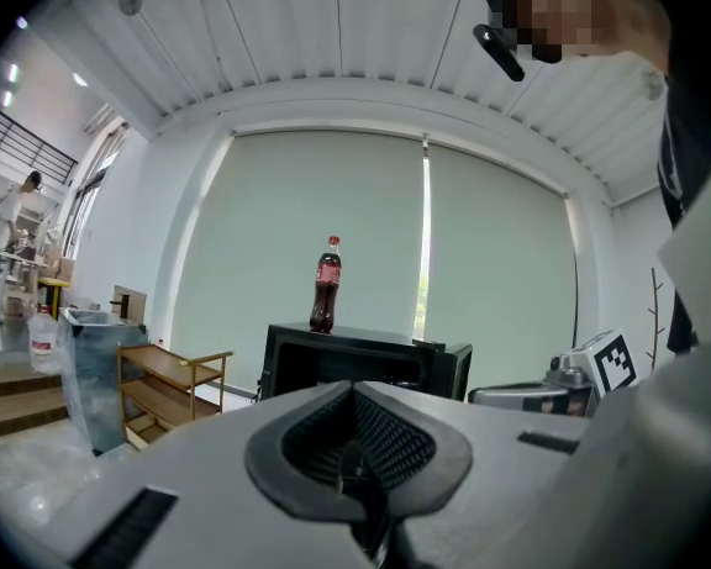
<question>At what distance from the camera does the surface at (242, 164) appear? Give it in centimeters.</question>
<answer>134.6 cm</answer>
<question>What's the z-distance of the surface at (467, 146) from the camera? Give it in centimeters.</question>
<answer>135.3 cm</answer>
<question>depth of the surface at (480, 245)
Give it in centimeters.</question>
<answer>124.7 cm</answer>
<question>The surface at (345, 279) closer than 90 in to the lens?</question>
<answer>yes</answer>
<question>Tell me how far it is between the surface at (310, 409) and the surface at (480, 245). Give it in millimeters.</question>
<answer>1562 mm</answer>
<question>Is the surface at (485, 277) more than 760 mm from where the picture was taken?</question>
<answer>yes</answer>
